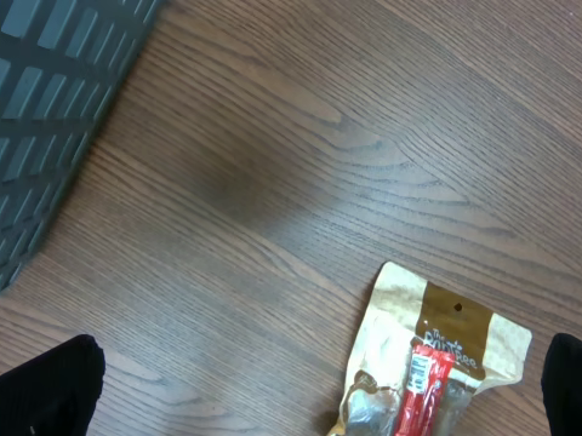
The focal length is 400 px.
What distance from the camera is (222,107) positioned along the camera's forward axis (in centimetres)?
32.4

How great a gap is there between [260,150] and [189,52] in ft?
0.31

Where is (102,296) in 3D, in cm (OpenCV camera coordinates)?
(-16.5, 6.9, 35.4)

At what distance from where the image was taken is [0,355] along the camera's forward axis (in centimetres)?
36.6

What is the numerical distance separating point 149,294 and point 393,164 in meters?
0.24

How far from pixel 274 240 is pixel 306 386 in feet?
0.47

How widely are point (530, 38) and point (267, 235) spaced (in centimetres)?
27.4

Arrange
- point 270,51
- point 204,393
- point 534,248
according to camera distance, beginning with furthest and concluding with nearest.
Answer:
1. point 204,393
2. point 534,248
3. point 270,51

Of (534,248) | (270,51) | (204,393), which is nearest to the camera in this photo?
(270,51)

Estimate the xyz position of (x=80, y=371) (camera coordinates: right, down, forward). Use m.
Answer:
(-0.044, 0.032, 0.084)

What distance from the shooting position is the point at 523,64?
315 mm

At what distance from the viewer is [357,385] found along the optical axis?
0.35 m

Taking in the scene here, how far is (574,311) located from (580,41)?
0.24 metres

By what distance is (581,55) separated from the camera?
312 millimetres

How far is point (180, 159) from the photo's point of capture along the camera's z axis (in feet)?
1.09

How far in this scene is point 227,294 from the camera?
0.35m

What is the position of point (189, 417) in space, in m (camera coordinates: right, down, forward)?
(-0.095, 0.188, 0.375)

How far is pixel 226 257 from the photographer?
1.136 feet

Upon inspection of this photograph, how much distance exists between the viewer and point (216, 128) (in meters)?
0.33

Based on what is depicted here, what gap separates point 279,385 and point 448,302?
0.569 ft

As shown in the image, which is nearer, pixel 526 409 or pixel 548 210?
pixel 548 210

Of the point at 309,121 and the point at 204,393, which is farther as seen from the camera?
the point at 204,393

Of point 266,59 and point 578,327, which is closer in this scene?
point 266,59
